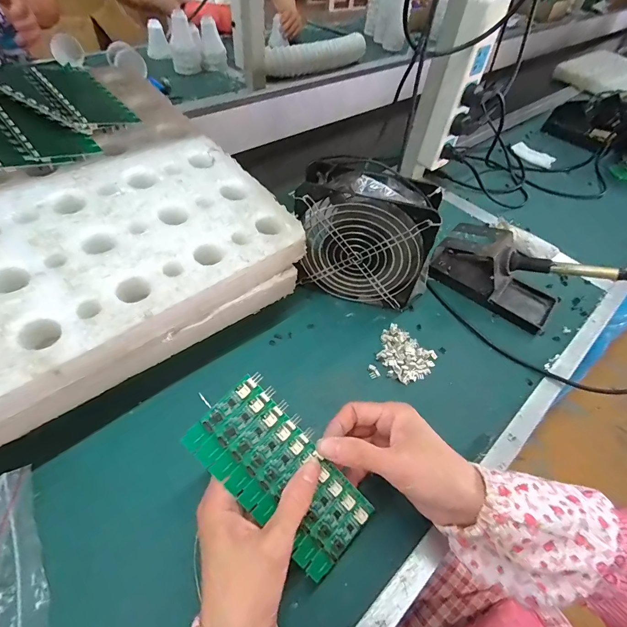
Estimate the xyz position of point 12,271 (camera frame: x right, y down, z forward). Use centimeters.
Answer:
(-23.8, -3.3, 27.8)

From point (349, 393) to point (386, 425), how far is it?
9.8 cm

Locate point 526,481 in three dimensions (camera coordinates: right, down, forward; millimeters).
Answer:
(157, 124, 259)

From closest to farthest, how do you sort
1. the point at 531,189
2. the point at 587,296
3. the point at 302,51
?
the point at 587,296 → the point at 531,189 → the point at 302,51

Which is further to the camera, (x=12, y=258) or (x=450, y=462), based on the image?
(x=12, y=258)

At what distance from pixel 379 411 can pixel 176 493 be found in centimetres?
20.7

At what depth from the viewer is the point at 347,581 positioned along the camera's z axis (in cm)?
27.1

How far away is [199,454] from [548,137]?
106.4cm

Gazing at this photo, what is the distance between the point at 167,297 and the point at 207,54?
3.057 ft

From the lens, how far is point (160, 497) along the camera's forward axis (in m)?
0.32

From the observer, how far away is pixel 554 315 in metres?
0.46

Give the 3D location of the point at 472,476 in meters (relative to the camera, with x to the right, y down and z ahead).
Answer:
(0.114, 0.117, 0.252)

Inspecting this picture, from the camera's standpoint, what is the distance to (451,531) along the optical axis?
10.14 inches

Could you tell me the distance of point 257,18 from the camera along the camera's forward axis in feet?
2.54

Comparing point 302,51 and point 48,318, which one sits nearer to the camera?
point 48,318

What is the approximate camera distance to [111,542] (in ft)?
0.94

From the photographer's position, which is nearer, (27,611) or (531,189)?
(27,611)

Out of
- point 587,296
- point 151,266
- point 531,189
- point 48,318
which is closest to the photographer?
point 48,318

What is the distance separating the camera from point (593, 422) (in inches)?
49.56

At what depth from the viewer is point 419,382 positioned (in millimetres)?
387

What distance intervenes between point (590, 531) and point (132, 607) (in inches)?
13.39

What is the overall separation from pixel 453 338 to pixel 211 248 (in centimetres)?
29.9

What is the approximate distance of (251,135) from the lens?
0.68m
